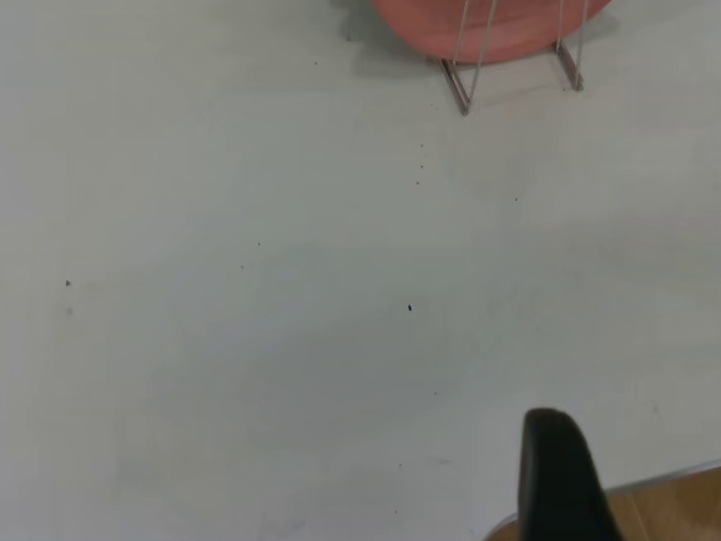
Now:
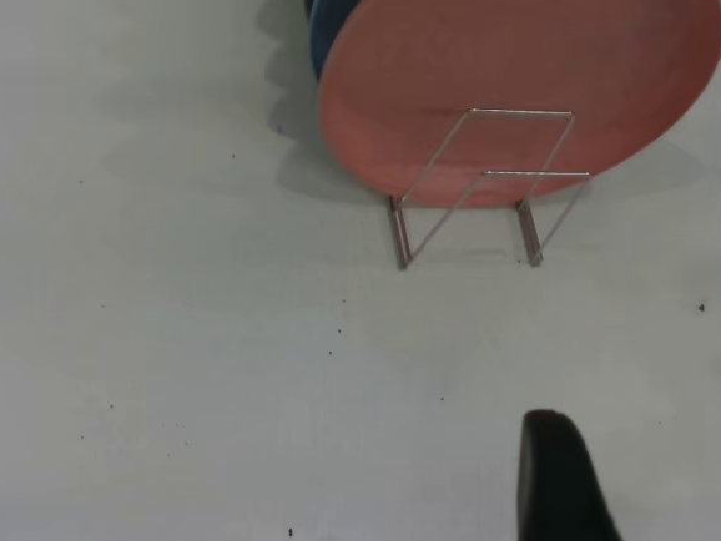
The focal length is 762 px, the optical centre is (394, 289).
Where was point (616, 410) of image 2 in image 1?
[667, 178]
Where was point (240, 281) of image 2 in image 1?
[341, 144]
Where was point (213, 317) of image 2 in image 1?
[327, 171]
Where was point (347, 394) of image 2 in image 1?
[441, 204]
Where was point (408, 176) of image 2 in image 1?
[454, 34]
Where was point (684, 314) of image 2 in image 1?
[713, 100]
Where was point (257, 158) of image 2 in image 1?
[336, 61]
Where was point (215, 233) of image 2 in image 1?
[315, 116]
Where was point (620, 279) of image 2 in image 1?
[652, 86]
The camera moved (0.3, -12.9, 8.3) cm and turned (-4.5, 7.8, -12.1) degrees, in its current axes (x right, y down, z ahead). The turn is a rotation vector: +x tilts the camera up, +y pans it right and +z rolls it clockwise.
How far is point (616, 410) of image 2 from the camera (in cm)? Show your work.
In image 1: (667, 178)
Lens distortion: small
Without the rotation = (667, 178) rotated by (4.5, -7.8, 12.1) degrees = (580, 170)
Disparity in y = 170 - 410 = -240 px
Pixels from centre = 170 - 289 = -119 px
Depth = (focal length * move down - pixels from centre * move ahead) / disparity = (762 * (-12.9) - (-119) * 8.3) / (-240) = (-9829.8 - (-987.7)) / (-240) = -8842.1 / (-240) = 36.8 cm
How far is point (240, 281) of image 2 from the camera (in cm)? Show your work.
In image 1: (341, 144)
Lens distortion: small
Without the rotation = (341, 144) rotated by (4.5, -7.8, 12.1) degrees = (273, 59)
Disparity in y = 59 - 281 = -222 px
Pixels from centre = 59 - 289 = -230 px
Depth = (focal length * move down - pixels from centre * move ahead) / disparity = (762 * (-12.9) - (-230) * 8.3) / (-222) = (-9829.8 - (-1909)) / (-222) = -7920.8 / (-222) = 35.7 cm
